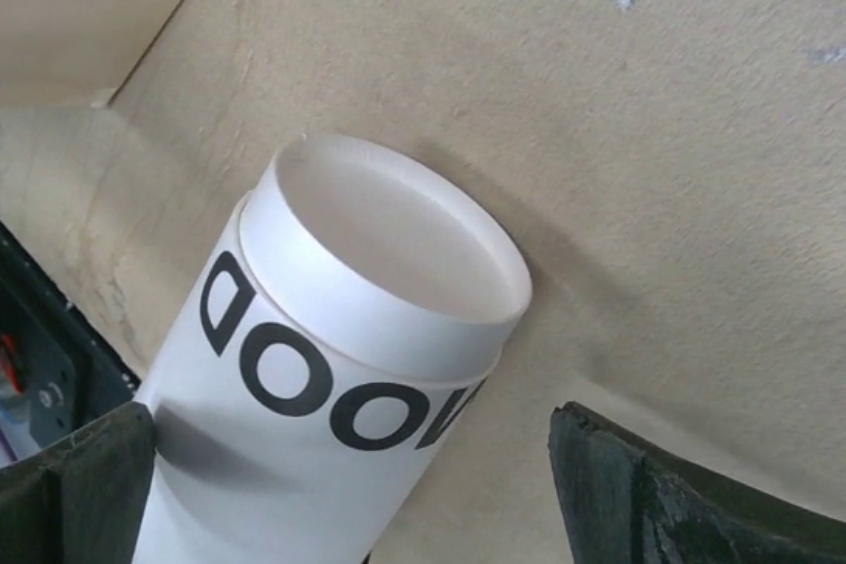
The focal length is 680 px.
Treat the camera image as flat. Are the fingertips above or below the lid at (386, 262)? Below.
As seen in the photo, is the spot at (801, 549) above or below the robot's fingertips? Below.
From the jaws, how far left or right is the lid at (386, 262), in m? 0.007 m to the right.
